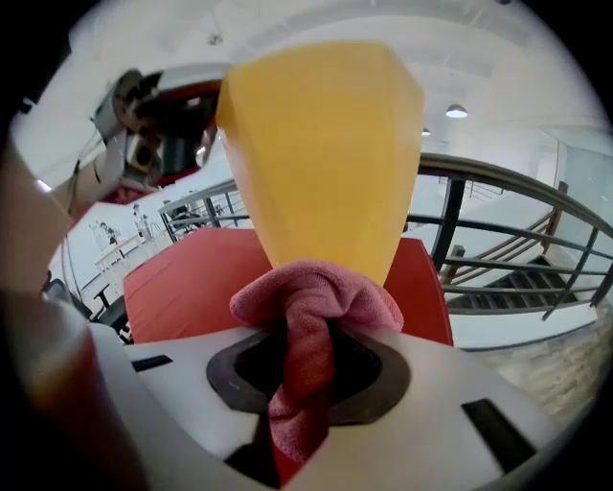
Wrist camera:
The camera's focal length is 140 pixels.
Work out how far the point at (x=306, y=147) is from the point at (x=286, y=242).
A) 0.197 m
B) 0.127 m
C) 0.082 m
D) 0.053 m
D) 0.053 m
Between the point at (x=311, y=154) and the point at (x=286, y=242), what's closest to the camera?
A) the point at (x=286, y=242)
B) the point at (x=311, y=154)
B) the point at (x=311, y=154)
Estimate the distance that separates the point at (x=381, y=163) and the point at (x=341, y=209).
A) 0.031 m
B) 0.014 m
A) 0.031 m
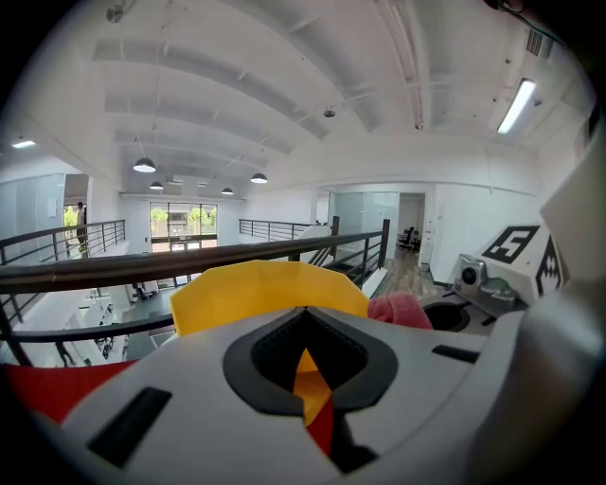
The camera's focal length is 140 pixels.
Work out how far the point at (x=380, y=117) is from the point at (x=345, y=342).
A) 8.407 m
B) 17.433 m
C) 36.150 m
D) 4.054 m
D) 4.054 m
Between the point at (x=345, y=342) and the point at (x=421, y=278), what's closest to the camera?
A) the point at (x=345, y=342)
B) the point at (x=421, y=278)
A) the point at (x=345, y=342)
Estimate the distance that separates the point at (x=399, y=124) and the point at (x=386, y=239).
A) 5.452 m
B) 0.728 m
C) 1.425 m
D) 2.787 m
D) 2.787 m
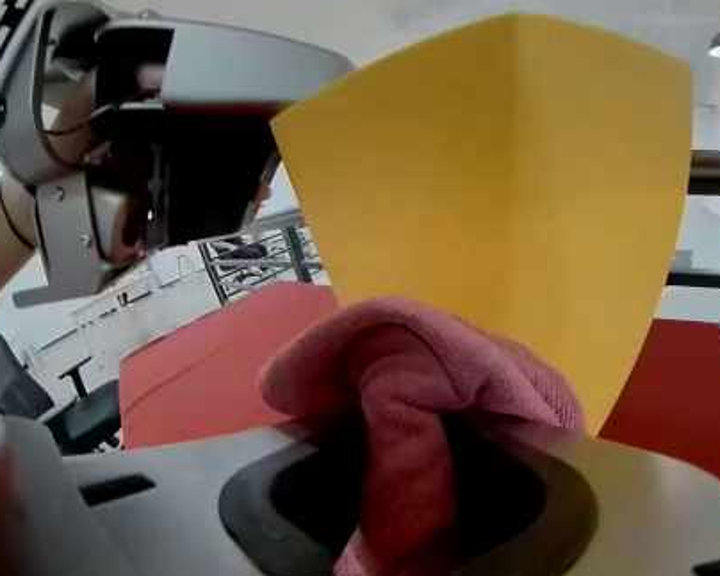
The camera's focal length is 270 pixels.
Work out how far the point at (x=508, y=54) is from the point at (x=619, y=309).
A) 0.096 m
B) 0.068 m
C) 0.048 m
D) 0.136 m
A) 0.096 m
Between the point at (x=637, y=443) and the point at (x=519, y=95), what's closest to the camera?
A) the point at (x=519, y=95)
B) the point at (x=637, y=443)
A) the point at (x=519, y=95)
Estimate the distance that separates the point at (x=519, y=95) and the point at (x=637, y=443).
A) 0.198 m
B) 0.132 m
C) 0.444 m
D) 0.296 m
D) 0.296 m
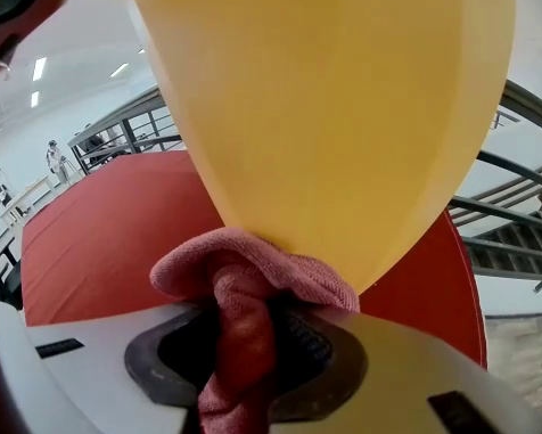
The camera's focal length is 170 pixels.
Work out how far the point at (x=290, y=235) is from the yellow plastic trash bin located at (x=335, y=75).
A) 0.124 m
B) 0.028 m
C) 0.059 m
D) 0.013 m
C) 0.059 m
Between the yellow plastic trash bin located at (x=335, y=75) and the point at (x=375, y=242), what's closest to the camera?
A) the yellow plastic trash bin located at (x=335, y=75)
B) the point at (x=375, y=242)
A) the yellow plastic trash bin located at (x=335, y=75)
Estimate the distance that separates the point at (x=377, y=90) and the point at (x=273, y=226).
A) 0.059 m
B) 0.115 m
A) 0.059 m
